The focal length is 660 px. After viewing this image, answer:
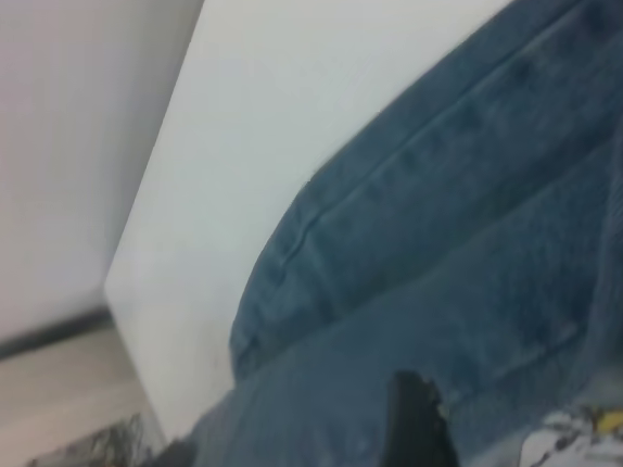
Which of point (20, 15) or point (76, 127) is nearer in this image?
point (20, 15)

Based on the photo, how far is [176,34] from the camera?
41.4cm

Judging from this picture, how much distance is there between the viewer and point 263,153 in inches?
13.51

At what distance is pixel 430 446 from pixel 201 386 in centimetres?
54.1

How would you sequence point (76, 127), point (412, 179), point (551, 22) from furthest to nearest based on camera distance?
point (76, 127) → point (412, 179) → point (551, 22)

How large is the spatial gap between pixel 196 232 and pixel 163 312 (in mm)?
186

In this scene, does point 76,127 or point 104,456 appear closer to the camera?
point 76,127

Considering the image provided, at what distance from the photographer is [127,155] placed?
0.535 meters

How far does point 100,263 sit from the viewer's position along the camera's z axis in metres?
0.752

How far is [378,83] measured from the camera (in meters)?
0.246

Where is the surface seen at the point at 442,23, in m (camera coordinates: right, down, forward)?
(0.041, -0.066, 0.210)

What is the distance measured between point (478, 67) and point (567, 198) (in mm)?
48

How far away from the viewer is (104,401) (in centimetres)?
88.8

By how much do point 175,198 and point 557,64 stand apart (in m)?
0.352

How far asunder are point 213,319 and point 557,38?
1.256 feet

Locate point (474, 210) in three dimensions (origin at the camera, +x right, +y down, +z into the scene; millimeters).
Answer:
(55, -8, 225)

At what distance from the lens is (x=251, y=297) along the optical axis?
407 millimetres

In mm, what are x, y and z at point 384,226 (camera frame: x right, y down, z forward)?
(30, -3, 271)

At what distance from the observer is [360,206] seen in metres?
0.280

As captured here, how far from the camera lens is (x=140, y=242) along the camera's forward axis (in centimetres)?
61.9

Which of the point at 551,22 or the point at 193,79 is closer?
the point at 551,22

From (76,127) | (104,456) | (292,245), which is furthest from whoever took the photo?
(104,456)

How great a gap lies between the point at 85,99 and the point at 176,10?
91 mm
